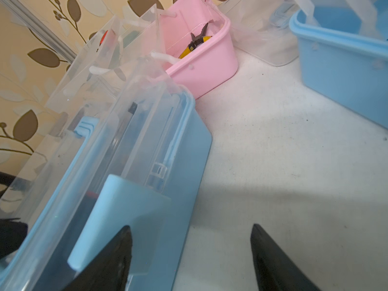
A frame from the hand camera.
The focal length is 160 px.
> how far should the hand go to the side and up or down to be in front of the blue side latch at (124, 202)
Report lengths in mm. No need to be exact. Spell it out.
thirty-five millimetres left; seventeen millimetres up
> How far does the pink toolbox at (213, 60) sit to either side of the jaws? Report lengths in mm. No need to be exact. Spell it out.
thirty-nine millimetres right
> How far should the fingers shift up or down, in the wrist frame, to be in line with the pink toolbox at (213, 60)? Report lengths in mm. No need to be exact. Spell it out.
eighty-three millimetres up
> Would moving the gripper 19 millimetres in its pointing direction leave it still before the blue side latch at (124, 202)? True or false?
false
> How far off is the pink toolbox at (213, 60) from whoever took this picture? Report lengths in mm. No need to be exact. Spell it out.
two hundred thirty-four millimetres
